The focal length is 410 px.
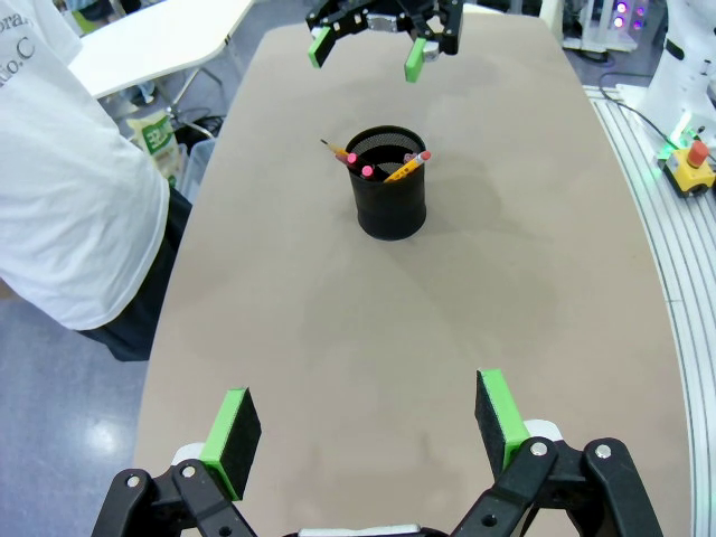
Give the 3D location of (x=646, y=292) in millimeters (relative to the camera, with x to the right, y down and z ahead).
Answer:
(326, 17, 388)

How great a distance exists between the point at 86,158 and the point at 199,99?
7.134 ft

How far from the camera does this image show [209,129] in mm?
2006

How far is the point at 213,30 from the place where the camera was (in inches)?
32.66

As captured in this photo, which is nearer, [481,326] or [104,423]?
[481,326]

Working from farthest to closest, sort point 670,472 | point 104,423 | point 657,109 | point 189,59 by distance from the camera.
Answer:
1. point 104,423
2. point 189,59
3. point 657,109
4. point 670,472

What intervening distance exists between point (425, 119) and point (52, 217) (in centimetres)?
55.4

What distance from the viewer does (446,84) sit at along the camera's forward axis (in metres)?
0.590

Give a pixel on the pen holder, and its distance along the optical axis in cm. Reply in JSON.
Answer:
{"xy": [388, 190], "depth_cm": 39.2}

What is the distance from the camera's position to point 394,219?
1.423ft

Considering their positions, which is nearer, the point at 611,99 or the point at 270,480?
the point at 270,480

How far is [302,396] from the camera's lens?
39.2 cm

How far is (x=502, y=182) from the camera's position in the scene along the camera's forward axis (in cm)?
48.3

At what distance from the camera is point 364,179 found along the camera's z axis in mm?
387

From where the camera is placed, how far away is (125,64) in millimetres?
850

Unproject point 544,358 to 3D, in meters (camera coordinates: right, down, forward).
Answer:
(0.183, 0.081, 0.375)

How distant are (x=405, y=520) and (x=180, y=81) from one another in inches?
120.01

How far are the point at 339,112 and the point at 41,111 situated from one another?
443 mm
